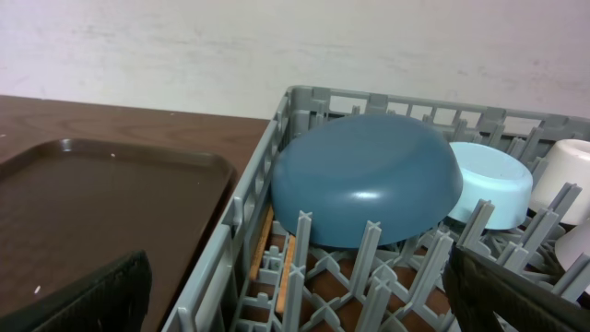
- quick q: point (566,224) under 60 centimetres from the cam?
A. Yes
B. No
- A. Yes
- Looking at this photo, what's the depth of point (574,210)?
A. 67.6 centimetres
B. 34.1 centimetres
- B. 34.1 centimetres
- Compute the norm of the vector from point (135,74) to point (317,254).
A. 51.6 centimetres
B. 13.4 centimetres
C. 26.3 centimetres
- A. 51.6 centimetres
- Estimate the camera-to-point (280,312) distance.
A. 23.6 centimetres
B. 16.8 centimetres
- A. 23.6 centimetres
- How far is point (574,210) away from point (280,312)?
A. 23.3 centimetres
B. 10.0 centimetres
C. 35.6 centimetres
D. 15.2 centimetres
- C. 35.6 centimetres
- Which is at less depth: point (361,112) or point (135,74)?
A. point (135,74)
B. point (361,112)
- B. point (361,112)
